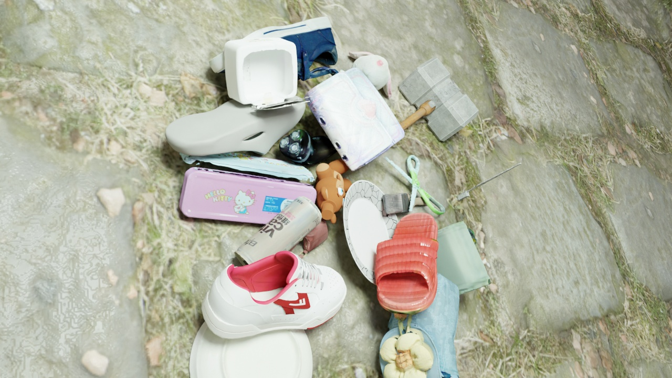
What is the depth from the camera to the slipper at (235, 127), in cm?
77.8
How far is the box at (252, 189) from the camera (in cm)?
76.9
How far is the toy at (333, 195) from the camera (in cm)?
81.2
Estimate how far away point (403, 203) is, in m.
0.921
